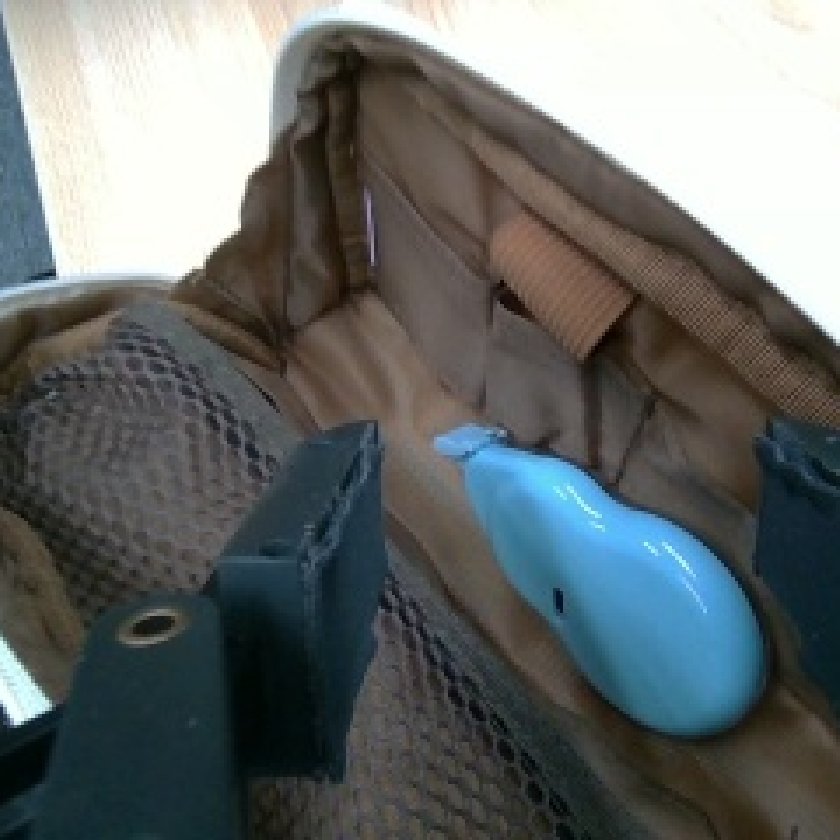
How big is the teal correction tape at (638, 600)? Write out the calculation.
True span ≈ 9.3 cm
Edge pixels: (460, 427), (745, 712)
Apparent span = √((745 - 460)² + (712 - 427)²) = 403 px
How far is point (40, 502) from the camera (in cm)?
13.6
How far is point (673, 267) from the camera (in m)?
0.110
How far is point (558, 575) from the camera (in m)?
0.162
